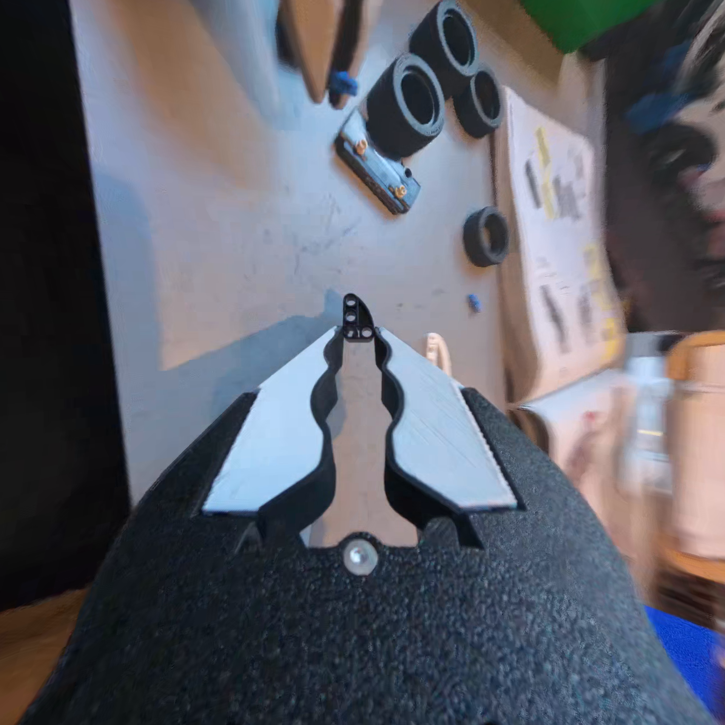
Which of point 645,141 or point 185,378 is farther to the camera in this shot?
point 645,141

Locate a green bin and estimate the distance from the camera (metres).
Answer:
[580, 19], 0.277 metres

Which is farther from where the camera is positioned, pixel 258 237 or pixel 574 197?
pixel 574 197

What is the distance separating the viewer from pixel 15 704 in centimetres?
51.2

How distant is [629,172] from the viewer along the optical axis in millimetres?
364

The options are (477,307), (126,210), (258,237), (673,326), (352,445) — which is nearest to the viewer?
(126,210)

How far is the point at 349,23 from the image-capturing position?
104mm

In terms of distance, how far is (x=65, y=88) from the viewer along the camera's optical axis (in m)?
0.11

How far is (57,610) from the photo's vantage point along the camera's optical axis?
0.37 metres

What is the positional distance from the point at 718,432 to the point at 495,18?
0.51 meters

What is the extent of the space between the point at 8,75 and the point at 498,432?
0.650ft

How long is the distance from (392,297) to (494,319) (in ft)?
0.37

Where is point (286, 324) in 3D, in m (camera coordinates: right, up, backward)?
(-0.038, 0.019, -0.152)

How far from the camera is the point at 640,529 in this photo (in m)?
0.55

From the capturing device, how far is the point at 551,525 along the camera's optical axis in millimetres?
60

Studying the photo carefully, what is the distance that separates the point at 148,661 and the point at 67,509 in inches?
7.25

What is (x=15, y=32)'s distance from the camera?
0.343 feet

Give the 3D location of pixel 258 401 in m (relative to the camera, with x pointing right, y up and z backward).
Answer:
(-0.031, -0.012, -0.091)
